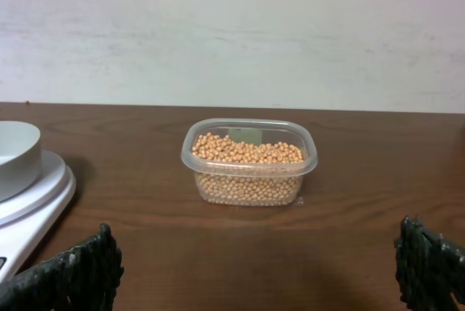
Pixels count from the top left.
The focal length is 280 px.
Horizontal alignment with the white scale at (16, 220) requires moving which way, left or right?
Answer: left
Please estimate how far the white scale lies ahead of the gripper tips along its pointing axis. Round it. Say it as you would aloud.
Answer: fifteen centimetres
